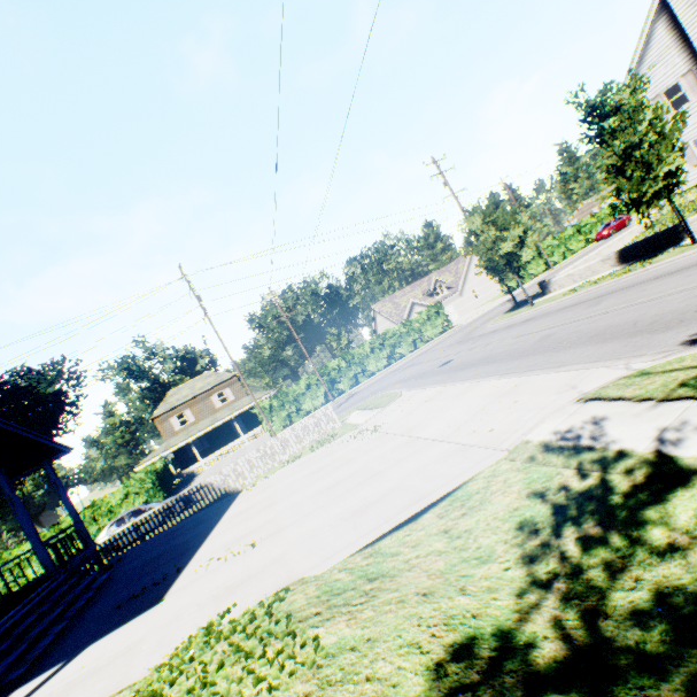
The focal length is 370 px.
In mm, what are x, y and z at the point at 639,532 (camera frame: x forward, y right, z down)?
(3556, 2848, 1796)

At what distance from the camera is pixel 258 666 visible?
138 inches

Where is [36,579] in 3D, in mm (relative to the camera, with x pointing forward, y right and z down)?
(12307, -10408, 7698)

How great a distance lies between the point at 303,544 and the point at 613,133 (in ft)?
57.6

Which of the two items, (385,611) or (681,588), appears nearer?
(681,588)

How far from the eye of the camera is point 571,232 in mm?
45756

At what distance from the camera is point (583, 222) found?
154 feet

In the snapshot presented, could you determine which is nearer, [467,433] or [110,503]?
[467,433]

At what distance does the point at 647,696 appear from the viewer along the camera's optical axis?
7.38ft

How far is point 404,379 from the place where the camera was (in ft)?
73.8

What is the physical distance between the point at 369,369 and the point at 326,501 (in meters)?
28.2

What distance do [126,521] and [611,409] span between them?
21.4 metres

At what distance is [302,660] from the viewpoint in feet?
10.7

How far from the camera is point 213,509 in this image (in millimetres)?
13316

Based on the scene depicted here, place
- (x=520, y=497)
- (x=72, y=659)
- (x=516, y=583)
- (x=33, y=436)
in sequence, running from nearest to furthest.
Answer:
(x=516, y=583), (x=520, y=497), (x=72, y=659), (x=33, y=436)

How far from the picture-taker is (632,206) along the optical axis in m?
14.3

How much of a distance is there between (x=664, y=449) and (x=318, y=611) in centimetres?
445

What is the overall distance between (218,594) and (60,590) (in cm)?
655

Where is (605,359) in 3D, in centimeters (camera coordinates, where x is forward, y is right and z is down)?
(808, 570, 25)

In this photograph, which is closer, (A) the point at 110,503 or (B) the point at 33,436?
(B) the point at 33,436

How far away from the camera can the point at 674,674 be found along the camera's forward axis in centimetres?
237

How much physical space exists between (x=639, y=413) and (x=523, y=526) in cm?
252

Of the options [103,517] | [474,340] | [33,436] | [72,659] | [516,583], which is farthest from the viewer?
[103,517]
